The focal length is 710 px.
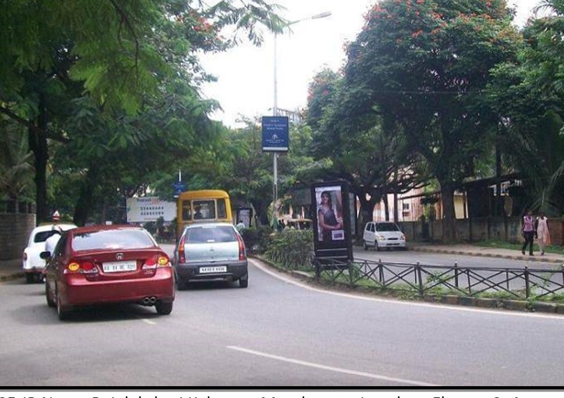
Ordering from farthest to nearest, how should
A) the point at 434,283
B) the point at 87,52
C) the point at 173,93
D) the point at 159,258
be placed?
1. the point at 173,93
2. the point at 434,283
3. the point at 159,258
4. the point at 87,52

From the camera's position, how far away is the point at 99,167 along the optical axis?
22827 mm

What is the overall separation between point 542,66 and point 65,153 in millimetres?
15254

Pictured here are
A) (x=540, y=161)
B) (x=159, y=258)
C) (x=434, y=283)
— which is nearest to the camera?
(x=159, y=258)

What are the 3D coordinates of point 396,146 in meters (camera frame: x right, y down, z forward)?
(7.12, -3.30, 44.48)

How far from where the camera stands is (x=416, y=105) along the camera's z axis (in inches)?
1349

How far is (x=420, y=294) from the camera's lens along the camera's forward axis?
13976mm

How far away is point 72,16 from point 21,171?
94.0ft

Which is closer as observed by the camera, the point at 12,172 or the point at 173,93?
the point at 173,93

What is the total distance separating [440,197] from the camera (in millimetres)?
45403

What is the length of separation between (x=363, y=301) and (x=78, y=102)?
31.5 ft

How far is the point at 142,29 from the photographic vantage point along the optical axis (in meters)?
8.17

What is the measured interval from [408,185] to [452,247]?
1593 centimetres

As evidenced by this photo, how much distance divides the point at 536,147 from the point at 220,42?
21396 mm

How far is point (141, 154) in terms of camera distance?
2233 cm

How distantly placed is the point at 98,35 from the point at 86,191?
21.0 meters

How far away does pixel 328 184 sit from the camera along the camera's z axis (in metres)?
17.8

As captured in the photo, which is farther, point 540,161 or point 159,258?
point 540,161

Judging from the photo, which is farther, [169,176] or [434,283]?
[169,176]

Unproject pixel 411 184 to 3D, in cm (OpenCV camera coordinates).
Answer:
(940, -104, 5199)

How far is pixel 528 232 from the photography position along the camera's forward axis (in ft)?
85.5

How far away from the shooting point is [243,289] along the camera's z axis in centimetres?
1651

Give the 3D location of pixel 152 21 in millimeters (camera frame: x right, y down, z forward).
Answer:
(-1597, -2193, 8715)
